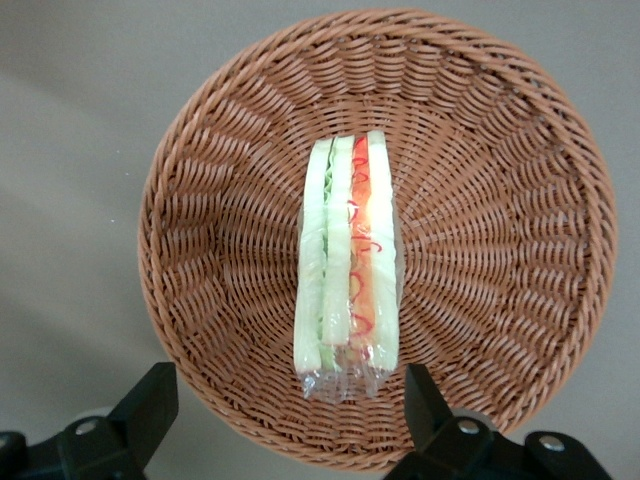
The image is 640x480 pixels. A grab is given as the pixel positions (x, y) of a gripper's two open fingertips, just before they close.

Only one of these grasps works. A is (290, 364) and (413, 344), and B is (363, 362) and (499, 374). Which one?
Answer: A

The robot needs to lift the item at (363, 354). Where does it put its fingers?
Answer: [[288, 275], [410, 329]]

